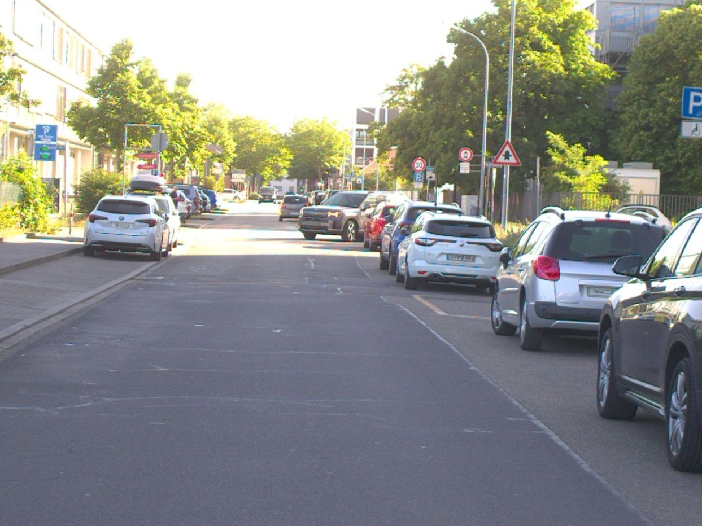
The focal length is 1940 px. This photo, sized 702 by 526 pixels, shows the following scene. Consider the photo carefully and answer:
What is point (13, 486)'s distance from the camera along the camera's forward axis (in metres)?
10.3

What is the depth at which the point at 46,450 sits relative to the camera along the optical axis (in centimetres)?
1176

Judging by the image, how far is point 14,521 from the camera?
930cm

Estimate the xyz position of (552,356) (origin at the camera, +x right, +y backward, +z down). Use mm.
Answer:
(2071, -19975, 959)

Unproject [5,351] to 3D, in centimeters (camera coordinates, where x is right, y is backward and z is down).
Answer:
(-330, -1842, 84)

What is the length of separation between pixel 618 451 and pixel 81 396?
170 inches

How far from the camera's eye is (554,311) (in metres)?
19.9

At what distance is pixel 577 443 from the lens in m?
12.9

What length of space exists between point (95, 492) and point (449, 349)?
10.5 metres

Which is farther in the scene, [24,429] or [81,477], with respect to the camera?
[24,429]

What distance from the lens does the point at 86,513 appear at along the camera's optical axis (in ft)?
30.9

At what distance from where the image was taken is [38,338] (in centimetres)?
1987

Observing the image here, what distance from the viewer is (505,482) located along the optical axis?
1100 centimetres

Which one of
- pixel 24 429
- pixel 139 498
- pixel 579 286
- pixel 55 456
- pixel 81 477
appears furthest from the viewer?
pixel 579 286

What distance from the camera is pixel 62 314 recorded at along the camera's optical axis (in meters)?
23.7

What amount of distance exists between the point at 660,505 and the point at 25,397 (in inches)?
231

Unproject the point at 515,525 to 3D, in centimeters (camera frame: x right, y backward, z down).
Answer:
(80, -953, 128)

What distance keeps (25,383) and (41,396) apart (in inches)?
34.2

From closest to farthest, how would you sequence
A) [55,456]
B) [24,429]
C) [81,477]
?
[81,477] → [55,456] → [24,429]

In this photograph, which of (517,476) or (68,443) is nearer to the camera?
(517,476)

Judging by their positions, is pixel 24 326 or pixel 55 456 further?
pixel 24 326

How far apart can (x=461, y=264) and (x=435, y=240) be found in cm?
68

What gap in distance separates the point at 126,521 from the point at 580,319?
11.1 metres
